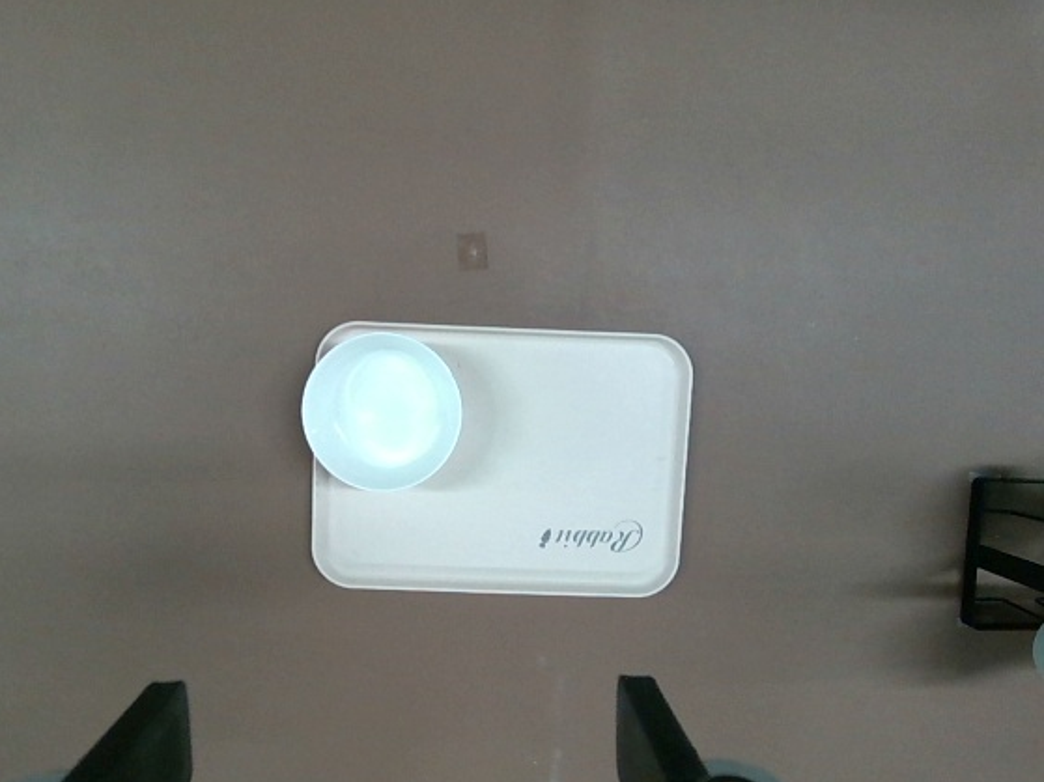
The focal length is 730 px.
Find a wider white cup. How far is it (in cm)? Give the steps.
Location: (381, 405)
Edges: (301, 411), (460, 411)
Apparent span = 460 - 301 = 159 px
Real span: about 12.0 cm
Depth = focal length * real span / apparent span = 730 * 12.0 / 159 = 55.1 cm
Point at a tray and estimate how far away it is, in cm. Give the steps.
Location: (555, 499)
Edges: (495, 593), (506, 328)
Apparent span = sqrt((506 - 495)^2 + (593 - 328)^2) = 265 px
Real span: about 22.1 cm
Depth = focal length * real span / apparent span = 730 * 22.1 / 265 = 60.9 cm
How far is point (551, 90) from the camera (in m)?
0.574
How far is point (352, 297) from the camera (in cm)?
58.6
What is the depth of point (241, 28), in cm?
56.4
